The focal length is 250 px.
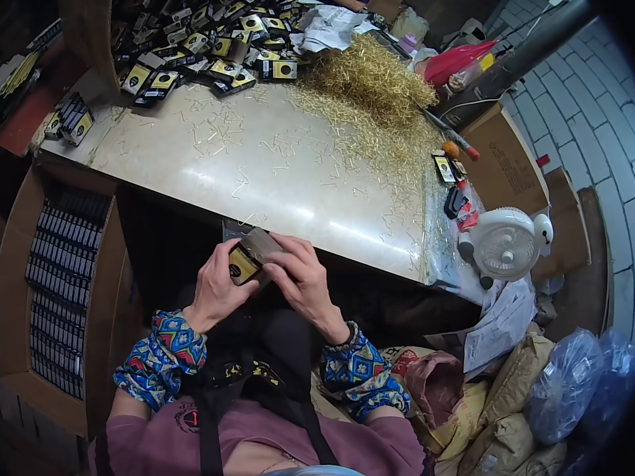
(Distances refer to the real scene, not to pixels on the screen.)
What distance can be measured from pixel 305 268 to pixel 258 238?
0.273 feet

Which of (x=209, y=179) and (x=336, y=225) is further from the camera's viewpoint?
(x=336, y=225)

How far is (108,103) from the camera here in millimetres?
333

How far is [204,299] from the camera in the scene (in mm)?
323

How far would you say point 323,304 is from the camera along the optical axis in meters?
0.343

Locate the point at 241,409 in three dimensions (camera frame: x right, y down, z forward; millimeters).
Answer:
(-95, 233, 258)

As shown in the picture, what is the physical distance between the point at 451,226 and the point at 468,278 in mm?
159

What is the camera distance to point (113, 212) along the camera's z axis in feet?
1.150

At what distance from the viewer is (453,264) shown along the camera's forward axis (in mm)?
592

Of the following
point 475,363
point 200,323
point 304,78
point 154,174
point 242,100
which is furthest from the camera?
point 475,363

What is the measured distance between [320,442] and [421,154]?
28.31 inches

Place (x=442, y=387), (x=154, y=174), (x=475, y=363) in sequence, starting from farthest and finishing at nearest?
1. (x=442, y=387)
2. (x=475, y=363)
3. (x=154, y=174)

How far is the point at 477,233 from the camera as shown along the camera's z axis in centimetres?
56.5

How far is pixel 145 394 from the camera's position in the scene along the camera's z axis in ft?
0.760

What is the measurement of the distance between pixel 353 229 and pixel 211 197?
27.8 centimetres

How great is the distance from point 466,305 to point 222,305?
0.888m

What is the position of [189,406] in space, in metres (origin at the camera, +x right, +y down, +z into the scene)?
(-0.159, 0.222, 0.227)

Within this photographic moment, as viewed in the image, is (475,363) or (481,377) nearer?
(475,363)

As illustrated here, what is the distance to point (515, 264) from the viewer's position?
0.549 m

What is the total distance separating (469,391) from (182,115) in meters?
1.397

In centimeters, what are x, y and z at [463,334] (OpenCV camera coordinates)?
(51.5, 33.3, 68.8)

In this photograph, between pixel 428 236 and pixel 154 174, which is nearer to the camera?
pixel 154 174

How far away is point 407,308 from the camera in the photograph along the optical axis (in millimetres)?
1007
